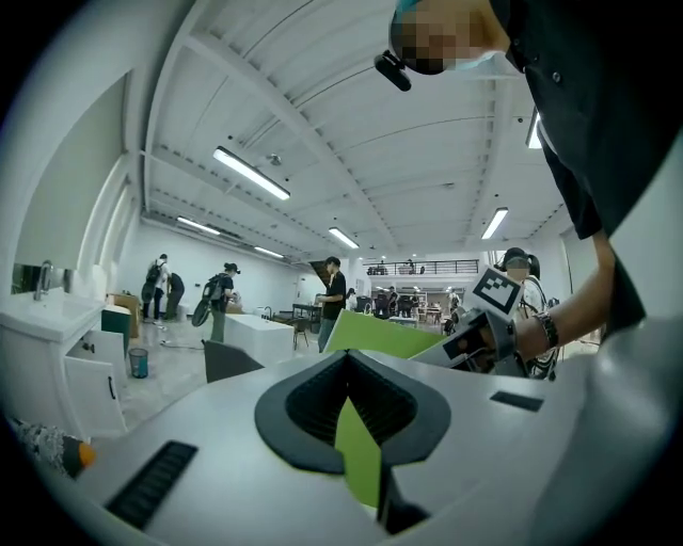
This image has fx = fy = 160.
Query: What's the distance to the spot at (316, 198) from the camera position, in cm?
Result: 277.5 cm.
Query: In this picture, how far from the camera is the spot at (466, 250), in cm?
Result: Its depth is about 374.8 cm.
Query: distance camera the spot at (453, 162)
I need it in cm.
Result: Close to 159.5 cm.
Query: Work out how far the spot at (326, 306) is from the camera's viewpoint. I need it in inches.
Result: I'd say 86.6 in.
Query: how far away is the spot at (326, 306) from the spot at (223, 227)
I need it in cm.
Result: approx 368.2 cm
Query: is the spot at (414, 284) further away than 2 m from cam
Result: Yes
